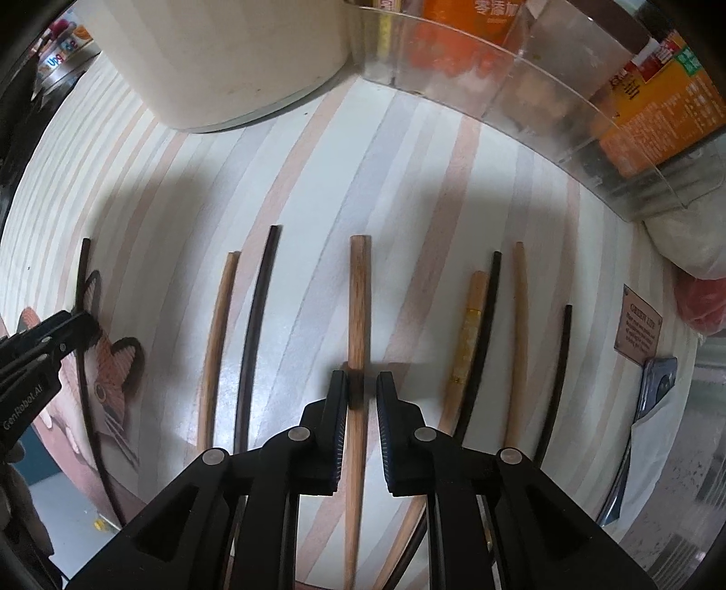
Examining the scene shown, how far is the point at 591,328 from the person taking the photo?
13.0cm

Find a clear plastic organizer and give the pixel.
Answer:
(564, 90)

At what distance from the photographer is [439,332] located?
5.03 inches

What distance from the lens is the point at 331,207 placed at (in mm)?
130

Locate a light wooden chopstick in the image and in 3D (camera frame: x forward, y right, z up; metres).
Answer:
(358, 309), at (0.125, -0.002, 0.000)

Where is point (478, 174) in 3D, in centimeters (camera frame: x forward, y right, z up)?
(13.3, 6.3, 7.4)

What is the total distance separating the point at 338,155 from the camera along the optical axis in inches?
5.17

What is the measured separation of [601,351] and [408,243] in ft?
0.465

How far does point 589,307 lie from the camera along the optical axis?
13.1cm

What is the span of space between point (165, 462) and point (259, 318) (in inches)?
4.46

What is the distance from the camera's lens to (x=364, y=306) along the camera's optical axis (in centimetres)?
12.5

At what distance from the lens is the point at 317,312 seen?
12.7 cm

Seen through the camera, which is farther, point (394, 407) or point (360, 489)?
point (360, 489)

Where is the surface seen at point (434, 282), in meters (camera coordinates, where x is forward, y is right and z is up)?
(0.129, 0.033, 0.013)

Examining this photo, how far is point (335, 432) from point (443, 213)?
0.111 meters

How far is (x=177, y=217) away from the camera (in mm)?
128

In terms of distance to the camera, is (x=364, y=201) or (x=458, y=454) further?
(x=364, y=201)

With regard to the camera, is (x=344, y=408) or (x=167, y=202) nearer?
(x=344, y=408)
